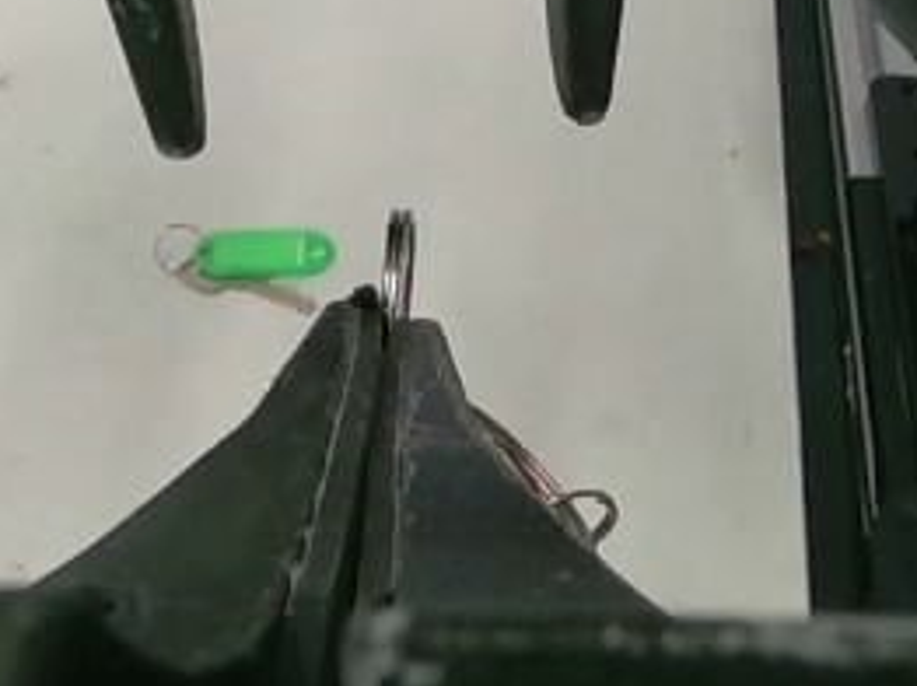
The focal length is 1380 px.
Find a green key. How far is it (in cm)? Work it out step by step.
Position in the image: (264, 253)
Edges: (197, 255), (334, 255)
Apparent size = 334 - 197 = 137 px
Actual size ~ 4.8 cm
Distance = focal length * actual size / apparent size = 1380 * 4.8 / 137 = 48.4 cm
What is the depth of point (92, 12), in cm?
60.6
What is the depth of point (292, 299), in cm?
46.9
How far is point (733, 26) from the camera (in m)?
0.582
